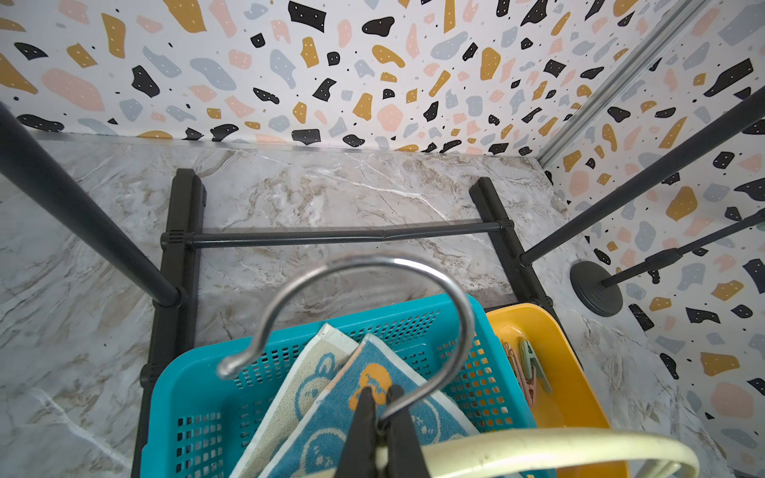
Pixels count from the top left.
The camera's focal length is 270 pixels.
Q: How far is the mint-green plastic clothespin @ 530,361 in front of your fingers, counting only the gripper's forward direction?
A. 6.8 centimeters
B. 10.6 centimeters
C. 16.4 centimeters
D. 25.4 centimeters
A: D
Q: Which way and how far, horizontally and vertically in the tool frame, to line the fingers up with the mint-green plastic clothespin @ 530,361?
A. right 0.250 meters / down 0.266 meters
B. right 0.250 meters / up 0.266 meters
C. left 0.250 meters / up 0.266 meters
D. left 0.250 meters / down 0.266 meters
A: A
